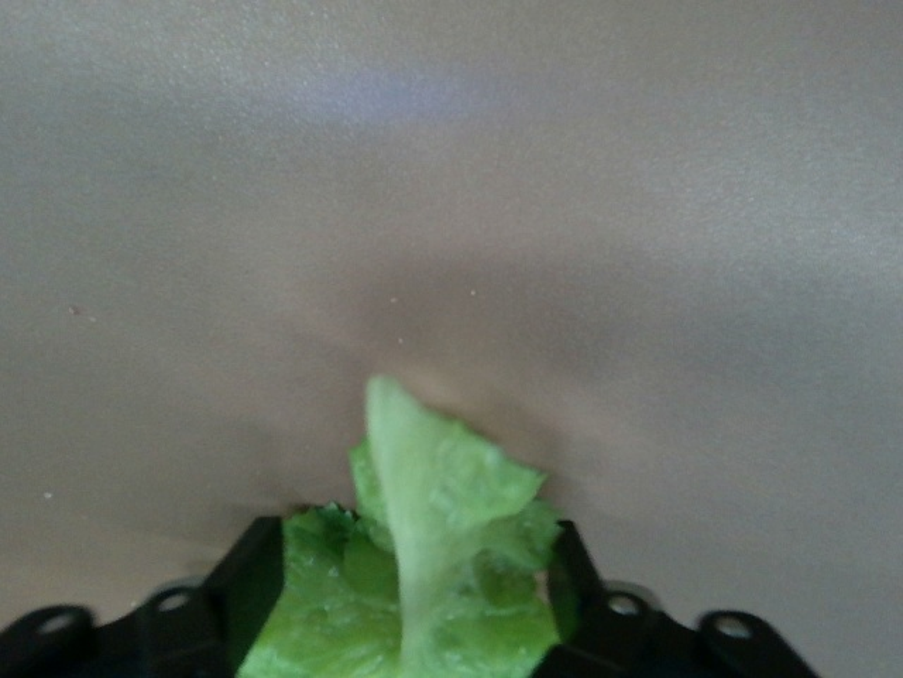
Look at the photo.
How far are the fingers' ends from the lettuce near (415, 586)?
about 40 millimeters
